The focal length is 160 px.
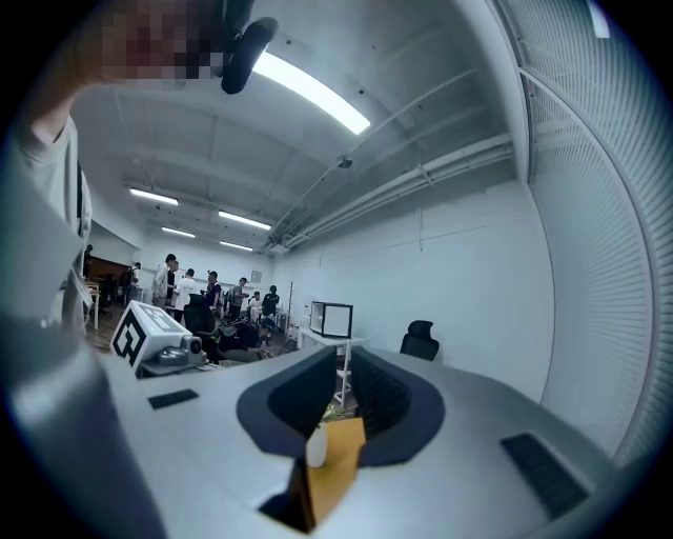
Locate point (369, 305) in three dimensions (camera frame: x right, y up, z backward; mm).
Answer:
(417, -590, -2413)

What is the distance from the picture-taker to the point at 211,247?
15.854ft

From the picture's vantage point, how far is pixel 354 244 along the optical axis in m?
2.96

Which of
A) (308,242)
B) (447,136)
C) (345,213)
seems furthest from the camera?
(308,242)

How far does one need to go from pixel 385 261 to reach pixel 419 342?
49.58 inches

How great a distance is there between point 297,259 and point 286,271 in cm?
90.0

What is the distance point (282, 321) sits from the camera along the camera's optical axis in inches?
187.38

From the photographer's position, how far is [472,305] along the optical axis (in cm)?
133.0

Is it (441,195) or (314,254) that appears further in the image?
(314,254)

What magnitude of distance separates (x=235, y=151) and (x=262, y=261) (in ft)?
13.46

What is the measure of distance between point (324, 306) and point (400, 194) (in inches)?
71.71

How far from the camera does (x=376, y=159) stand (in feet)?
6.74

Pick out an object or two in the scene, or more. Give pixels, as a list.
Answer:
- white vase (314,445)

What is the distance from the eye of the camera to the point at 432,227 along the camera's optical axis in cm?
185.0

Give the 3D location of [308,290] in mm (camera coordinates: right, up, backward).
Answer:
(-878, -566, -3989)

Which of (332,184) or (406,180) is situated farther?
(332,184)

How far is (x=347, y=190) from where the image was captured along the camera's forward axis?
3089 mm

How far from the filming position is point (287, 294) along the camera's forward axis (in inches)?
199.34
